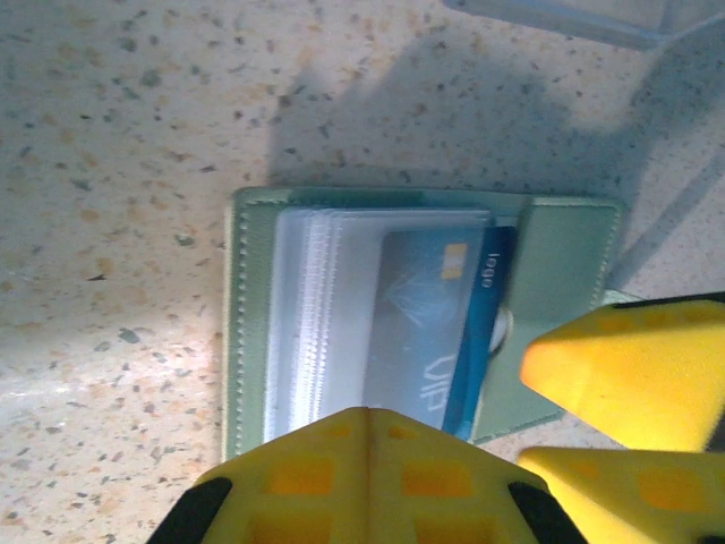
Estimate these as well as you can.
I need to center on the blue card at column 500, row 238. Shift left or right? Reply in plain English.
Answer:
Should be right.
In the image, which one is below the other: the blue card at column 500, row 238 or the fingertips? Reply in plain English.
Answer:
The fingertips appear below the blue card at column 500, row 238 in the image.
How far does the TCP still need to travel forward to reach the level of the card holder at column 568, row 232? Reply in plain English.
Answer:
Around 88 mm to go.
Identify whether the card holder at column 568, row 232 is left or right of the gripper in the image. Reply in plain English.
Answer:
The answer is right.
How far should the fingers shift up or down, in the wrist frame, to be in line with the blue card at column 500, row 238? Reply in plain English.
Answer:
16 mm up in the wrist view.
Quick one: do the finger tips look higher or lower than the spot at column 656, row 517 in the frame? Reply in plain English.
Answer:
The finger tips are higher in the frame.
